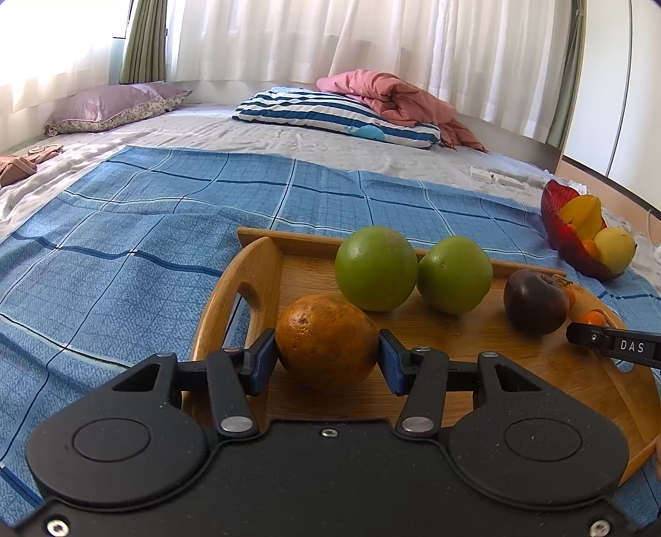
(1) Checking: how far is the spot at pixel <457, 18> from my camera right now? A rough figure will do. Use a full sentence.
Solution: From the viewpoint of this photo, the spot at pixel <457, 18> is 1087 millimetres away.
(2) What is the depth value of the spot at pixel <200, 253>? A rough figure will do. Use a full sentence.
Solution: In camera coordinates, the spot at pixel <200, 253> has a depth of 250 millimetres.
(3) Is the spot at pixel <495, 42> farther from the camera than the spot at pixel <268, 336>, or is it the other way around? Use a full sentence.
Solution: In this photo, of the spot at pixel <495, 42> and the spot at pixel <268, 336>, the more distant one is the spot at pixel <495, 42>.
(4) What depth would a depth sensor at the camera report for the spot at pixel <254, 277>? A rough figure will do. Use a full sentence.
Solution: From the viewpoint of this photo, the spot at pixel <254, 277> is 201 millimetres away.
(5) What's the distance to the spot at pixel <272, 9> from the camera position? A rough figure will do. Tell me briefly.
Solution: The depth of the spot at pixel <272, 9> is 1101 millimetres.
(6) Depth of the spot at pixel <327, 317> from the viewer? A rough figure will do. Use a full sentence.
Solution: The distance between the lens and the spot at pixel <327, 317> is 126 millimetres.
